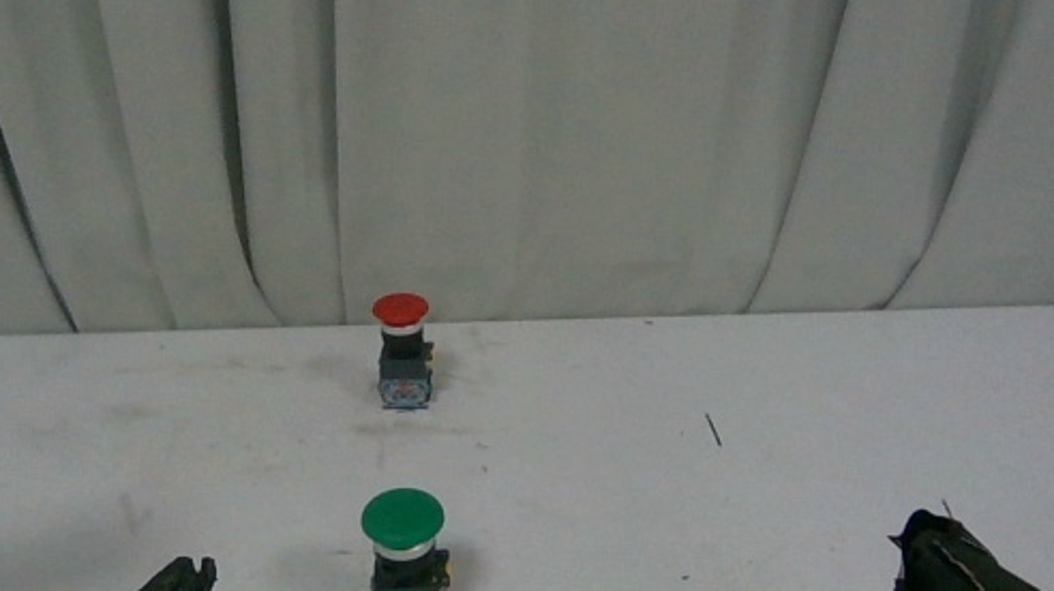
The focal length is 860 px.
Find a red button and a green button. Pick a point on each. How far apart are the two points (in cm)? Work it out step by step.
Red button: at (399, 311), depth ≈ 57.5 cm
Green button: at (403, 519), depth ≈ 38.9 cm
Difference across the image ≈ 10.8 cm
Depth difference = 57.5 − 38.9 = 18.6 cm
Distance = √(difference across the image² + depth difference²) = √(10.8² + 18.6²) = 21.5 cm
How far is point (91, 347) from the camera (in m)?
0.701
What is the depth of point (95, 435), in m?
0.591
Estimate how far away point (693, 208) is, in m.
0.644
